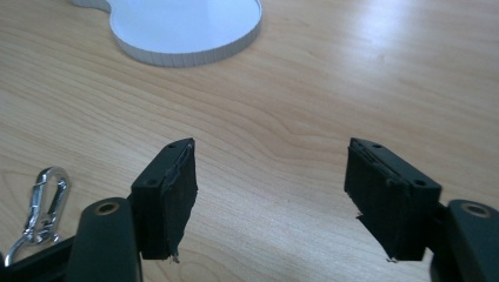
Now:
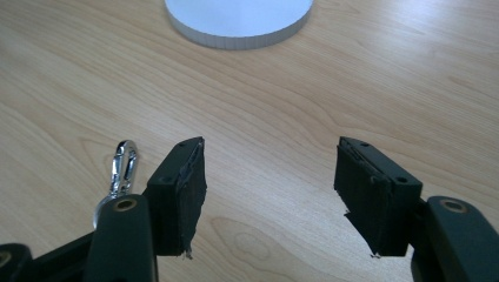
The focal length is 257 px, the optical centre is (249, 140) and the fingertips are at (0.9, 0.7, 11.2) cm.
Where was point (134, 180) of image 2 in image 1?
[62, 212]
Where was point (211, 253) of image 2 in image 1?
out of view
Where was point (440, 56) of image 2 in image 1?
[388, 61]
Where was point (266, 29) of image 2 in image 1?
[214, 44]
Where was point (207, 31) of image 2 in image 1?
[153, 49]
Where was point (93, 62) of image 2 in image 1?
[27, 88]
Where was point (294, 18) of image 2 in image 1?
[244, 32]
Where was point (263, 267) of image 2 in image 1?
out of view
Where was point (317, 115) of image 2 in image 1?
[269, 125]
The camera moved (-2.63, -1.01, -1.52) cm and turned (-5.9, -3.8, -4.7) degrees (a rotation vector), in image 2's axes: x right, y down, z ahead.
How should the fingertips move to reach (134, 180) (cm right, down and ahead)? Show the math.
Same point in image 1: (62, 212)
Lens distortion: small
With the camera's turn undone = (62, 212) rotated by (5.9, 3.8, 4.7) degrees = (86, 168)
Disparity in x = 86 - 134 = -48 px
Pixels from centre = 86 - 249 = -163 px
Depth = (focal length · move right - pixels from centre · move ahead) / disparity = (257 · (-2.63) - (-163) · (-1.52)) / (-48) = (-675.91 - 247.76) / (-48) = -923.67 / (-48) = 19.2 cm
Right of the camera = (x - centre x) · depth / focal length = (134 - 249) · 19.2 / 257 = -8.6 cm
Down from the camera = (y - centre y) · depth / focal length = (180 - 140) · 19.2 / 257 = 3.0 cm
From the fingertips = (right, down, depth) - fingertips = (-8.6, 3.0, 19.2) - (0.9, 0.7, 11.2) = (-9.5, 2.3, 8.0) cm
Would closing now pinch that exact spot? no
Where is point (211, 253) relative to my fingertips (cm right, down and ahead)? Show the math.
Same point in image 1: out of view, so can't triangulate
Estimated depth ≈ 16.6 cm
Right of the camera = (x - centre x) · depth / focal length = (211 - 249) · 16.6 / 257 = -2.5 cm
Down from the camera = (y - centre y) · depth / focal length = (253 - 140) · 16.6 / 257 = 7.3 cm
From the fingertips = (right, down, depth) - fingertips = (-2.5, 7.3, 16.6) - (0.9, 0.7, 11.2) = (-3.4, 6.6, 5.4) cm
Would closing now pinch that exact spot? no
